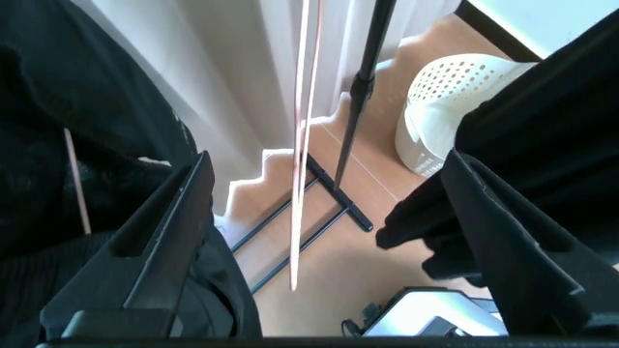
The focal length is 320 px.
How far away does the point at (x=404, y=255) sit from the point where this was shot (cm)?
Roughly 111.8cm.
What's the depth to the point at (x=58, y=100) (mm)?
Approximately 230mm.
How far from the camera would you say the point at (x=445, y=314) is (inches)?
Somewhere near 34.2in.
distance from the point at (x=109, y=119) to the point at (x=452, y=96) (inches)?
Looks like 45.4in.
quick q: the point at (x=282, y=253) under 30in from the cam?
No.
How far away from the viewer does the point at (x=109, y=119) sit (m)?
Approximately 0.272m.
